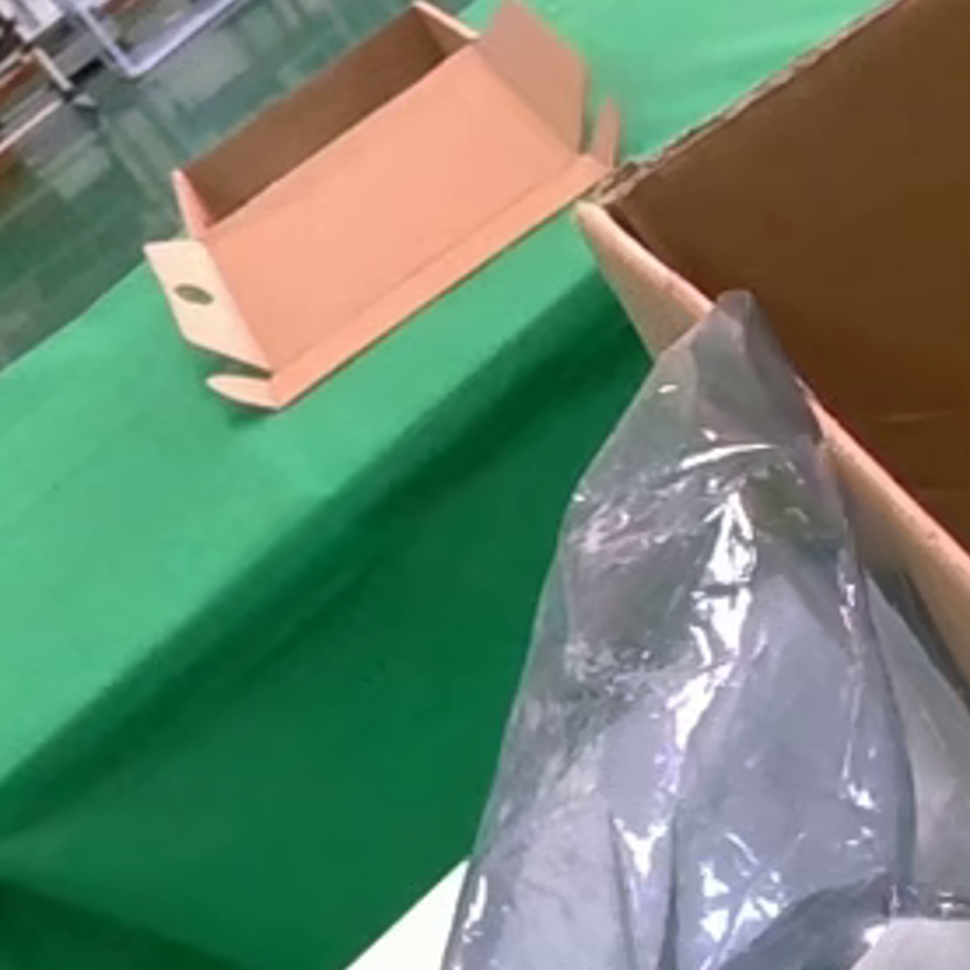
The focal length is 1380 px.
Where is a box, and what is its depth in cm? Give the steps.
Location: (428, 148)
Endpoints: (180, 324), (569, 49)
Apparent span = √((569 − 180)² + (324 − 49)²) = 476 px
Actual span ≈ 29.4 cm
Depth = focal length × actual span / apparent span = 1380 × 29.4 / 476 = 85.2 cm
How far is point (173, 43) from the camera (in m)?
6.566
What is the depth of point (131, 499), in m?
0.813
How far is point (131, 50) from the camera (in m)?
6.594
